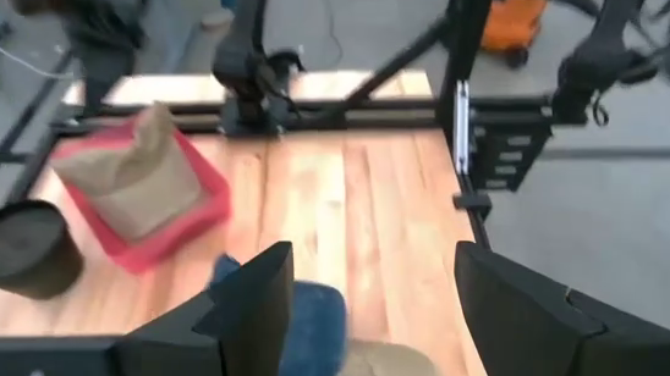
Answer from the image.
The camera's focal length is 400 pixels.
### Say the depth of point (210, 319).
0.064 m

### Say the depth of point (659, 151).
1.951 m

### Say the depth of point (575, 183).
1.857 m

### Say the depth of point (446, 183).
0.687 m

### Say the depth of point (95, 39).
0.361 m

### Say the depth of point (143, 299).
0.552 m

